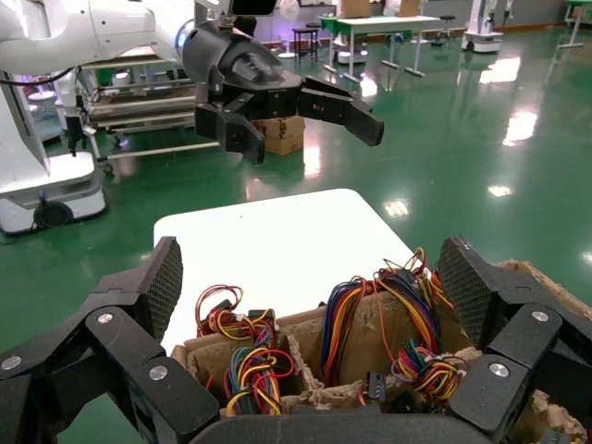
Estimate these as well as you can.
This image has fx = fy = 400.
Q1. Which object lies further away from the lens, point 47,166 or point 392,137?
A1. point 392,137

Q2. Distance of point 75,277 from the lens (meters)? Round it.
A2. 1.7

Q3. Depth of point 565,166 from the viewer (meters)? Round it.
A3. 2.6

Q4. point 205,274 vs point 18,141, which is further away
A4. point 18,141

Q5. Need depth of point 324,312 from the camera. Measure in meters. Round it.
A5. 0.4

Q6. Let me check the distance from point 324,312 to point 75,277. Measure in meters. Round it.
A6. 1.7

